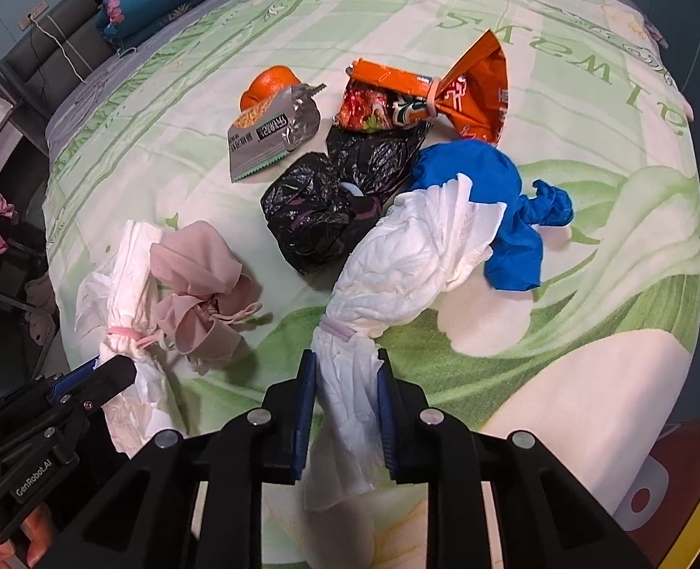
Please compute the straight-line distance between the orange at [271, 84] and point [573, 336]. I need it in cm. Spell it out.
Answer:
twenty-seven centimetres
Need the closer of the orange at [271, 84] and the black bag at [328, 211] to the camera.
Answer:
the black bag
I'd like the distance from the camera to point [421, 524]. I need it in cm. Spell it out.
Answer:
eleven centimetres
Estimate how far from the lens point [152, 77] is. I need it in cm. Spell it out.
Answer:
forty-five centimetres
